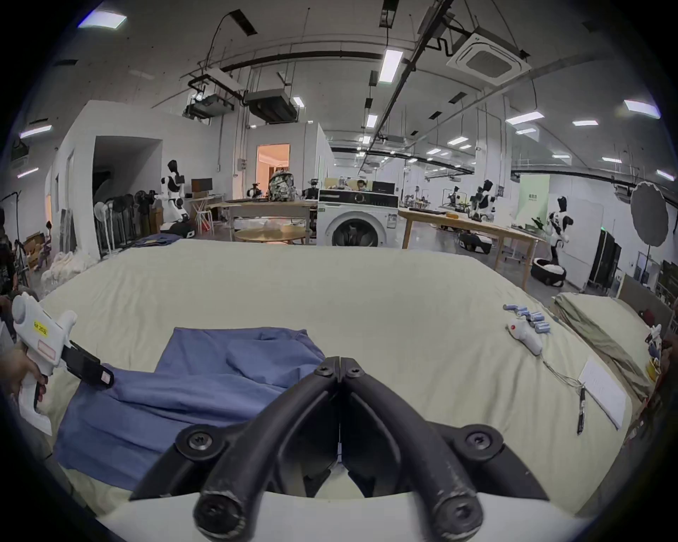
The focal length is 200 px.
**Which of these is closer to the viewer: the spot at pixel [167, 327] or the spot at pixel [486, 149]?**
the spot at pixel [167, 327]

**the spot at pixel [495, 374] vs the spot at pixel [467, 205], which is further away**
the spot at pixel [467, 205]

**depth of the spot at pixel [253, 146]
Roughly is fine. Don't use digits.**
five hundred thirty-one centimetres

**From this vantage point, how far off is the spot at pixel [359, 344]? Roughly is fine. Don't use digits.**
thirty-six centimetres

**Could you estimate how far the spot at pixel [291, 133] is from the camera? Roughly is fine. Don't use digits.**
five hundred twenty centimetres

